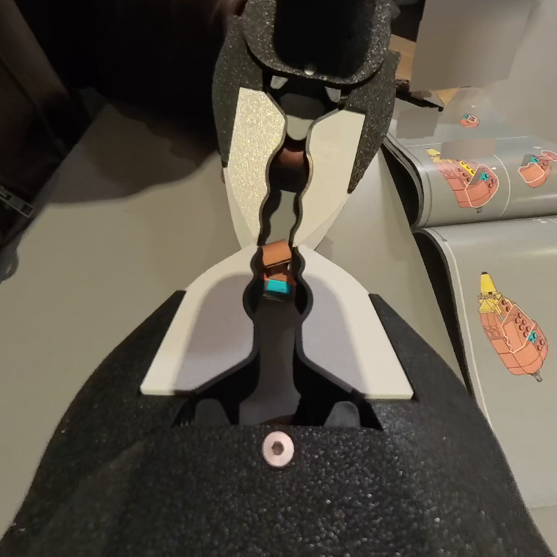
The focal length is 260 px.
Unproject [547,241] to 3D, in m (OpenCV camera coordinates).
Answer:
(0.194, -0.027, 0.190)

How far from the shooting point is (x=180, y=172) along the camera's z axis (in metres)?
0.242

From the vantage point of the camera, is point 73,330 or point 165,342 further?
point 73,330

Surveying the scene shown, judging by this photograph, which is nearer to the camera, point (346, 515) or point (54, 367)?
point (346, 515)

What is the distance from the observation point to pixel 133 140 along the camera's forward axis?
25.6 cm

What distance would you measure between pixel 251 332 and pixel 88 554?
1.98 inches

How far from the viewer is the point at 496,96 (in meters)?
0.278

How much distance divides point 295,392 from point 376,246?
5.07 inches

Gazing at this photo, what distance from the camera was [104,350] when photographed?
0.186 metres

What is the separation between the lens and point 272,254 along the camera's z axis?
0.143 m

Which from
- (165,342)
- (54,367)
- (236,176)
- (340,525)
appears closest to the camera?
(340,525)

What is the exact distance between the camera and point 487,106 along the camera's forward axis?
0.270 meters

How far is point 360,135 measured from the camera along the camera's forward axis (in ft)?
0.446

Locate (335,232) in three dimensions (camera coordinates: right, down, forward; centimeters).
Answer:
(4.8, -3.9, 22.0)

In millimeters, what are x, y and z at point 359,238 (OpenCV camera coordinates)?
(68, -34, 218)

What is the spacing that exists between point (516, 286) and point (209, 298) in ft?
0.684

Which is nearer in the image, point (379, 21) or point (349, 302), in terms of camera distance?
point (349, 302)

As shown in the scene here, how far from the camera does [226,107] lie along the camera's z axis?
132 mm

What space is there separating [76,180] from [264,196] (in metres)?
0.208

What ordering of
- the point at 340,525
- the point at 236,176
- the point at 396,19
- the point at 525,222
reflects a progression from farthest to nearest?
the point at 396,19
the point at 525,222
the point at 236,176
the point at 340,525

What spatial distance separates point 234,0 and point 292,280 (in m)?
0.197

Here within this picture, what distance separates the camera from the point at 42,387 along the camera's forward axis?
0.178 m

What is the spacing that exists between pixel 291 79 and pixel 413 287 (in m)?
0.164
